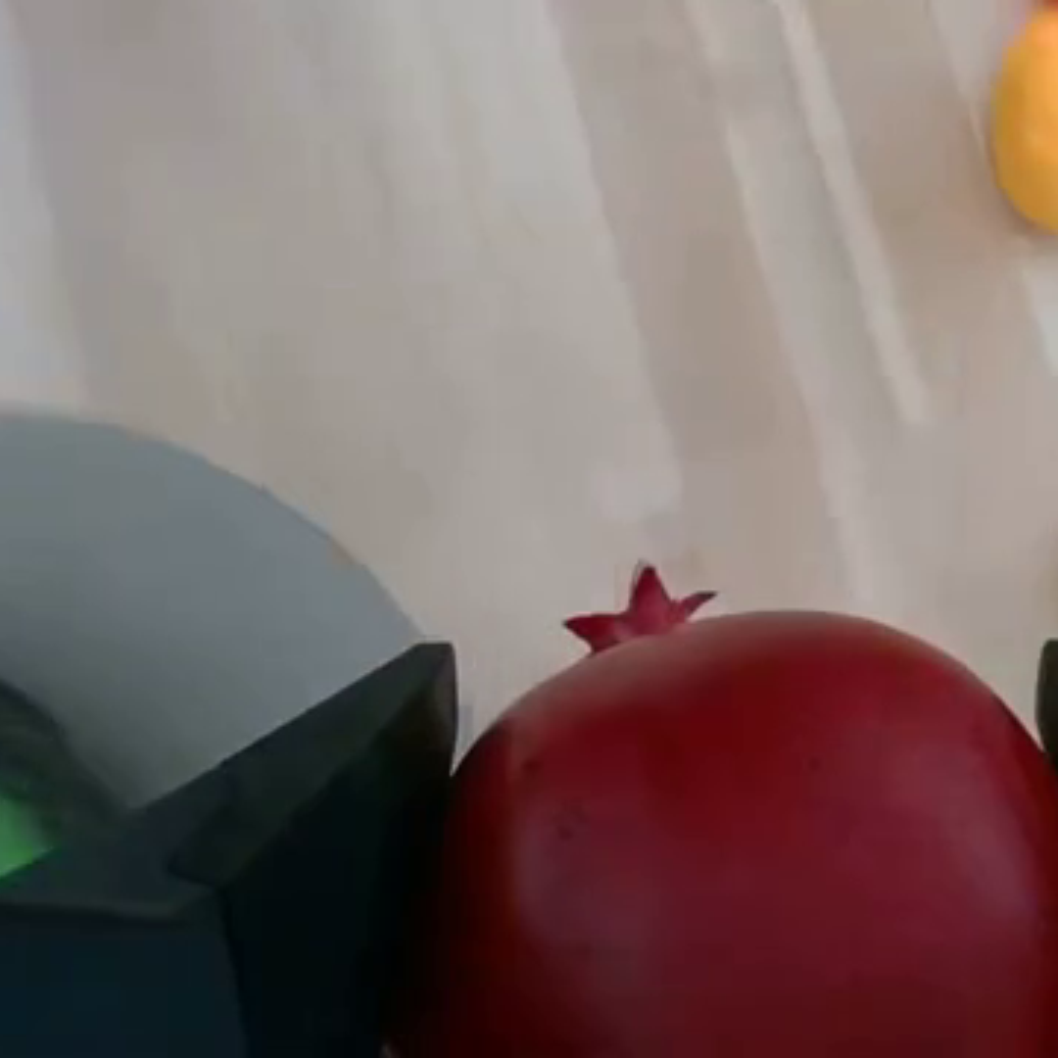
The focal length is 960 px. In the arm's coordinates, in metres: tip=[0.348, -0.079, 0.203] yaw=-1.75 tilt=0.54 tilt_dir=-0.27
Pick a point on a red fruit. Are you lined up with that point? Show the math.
Red fruit: at (771, 839)
Spot straight below the gripper: (726, 687)
Gap right in the picture: about -0.002 m
Gap up in the picture: about -0.013 m
Picture right, in the arm's axes = (cos(yaw), sin(yaw)) = (cos(-1.75), sin(-1.75)) = (-0.178, -0.984)
Picture up, in the arm's axes = (-sin(yaw), cos(yaw)) = (0.984, -0.178)
Move = gap right * picture right + gap up * picture up = -0.002 * (-0.178, -0.984) + (-0.013) * (0.984, -0.178) = (-0.012, 0.004) m
New position = tip + move = (0.348, -0.079) + (-0.012, 0.004) = (0.336, -0.075) m
Distance to move = sqrt((-0.012)^2 + 0.004^2) = 0.013 m
Lined up (within 0.02 m)? 0.013 < 0.02, so yes
